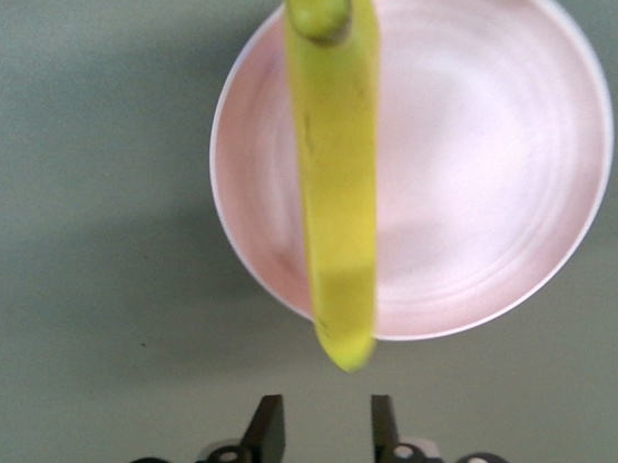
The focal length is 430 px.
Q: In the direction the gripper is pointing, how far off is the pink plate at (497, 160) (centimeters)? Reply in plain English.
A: To be level with the pink plate at (497, 160), the gripper must still advance 7.6 cm.
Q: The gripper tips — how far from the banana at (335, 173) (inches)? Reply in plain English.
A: Measured from the fingertips, the banana at (335, 173) is 3.6 in away.
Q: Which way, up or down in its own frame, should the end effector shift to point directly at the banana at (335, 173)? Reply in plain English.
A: To aim directly at the banana at (335, 173), the end effector must shift, in its own frame, up.
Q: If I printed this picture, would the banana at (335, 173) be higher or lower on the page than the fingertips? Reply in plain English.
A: The banana at (335, 173) is higher in the picture.
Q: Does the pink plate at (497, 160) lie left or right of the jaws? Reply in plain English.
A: The lateral correction needed for the pink plate at (497, 160) is to the right.
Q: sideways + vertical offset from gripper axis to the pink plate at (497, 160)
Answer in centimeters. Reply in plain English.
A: The in-plane displacement from the gripper axis to the pink plate at (497, 160) amounts to 8.7 cm to the right and 10.5 cm up.
